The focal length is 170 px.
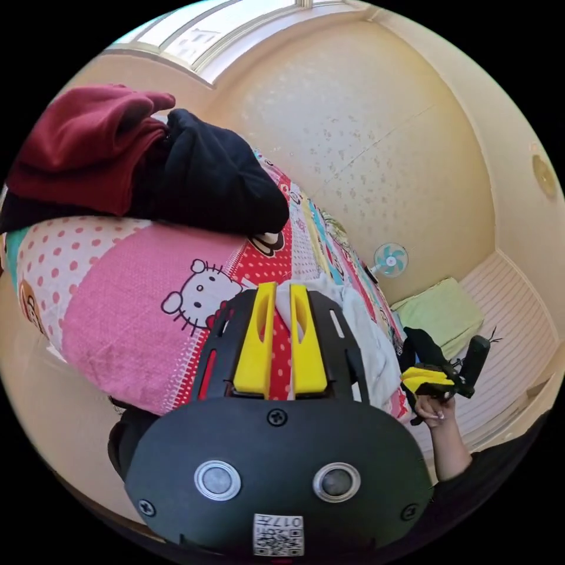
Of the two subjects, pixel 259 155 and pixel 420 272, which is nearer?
pixel 259 155

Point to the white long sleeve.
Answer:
[367, 346]

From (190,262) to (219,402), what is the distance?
0.526 ft

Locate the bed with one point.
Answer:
(117, 305)

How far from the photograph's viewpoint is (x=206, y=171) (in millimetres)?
170

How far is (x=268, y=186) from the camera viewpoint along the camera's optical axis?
0.264 m

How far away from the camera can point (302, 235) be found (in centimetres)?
57.5

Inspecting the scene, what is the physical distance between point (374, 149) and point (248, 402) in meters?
1.862

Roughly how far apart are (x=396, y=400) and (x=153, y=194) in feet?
2.573

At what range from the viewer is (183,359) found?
0.115m

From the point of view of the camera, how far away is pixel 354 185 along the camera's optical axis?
4.360ft

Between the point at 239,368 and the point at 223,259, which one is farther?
the point at 223,259

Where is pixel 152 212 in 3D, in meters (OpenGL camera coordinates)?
(-0.158, 0.090, -0.149)

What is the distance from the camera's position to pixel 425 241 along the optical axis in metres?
1.544

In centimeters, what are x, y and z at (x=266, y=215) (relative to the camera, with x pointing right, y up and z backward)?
(-3.1, 12.8, -27.8)

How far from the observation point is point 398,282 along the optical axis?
6.530 ft

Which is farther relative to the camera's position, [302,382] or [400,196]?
[400,196]

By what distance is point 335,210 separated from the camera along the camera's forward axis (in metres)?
1.509

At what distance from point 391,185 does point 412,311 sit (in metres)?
1.750
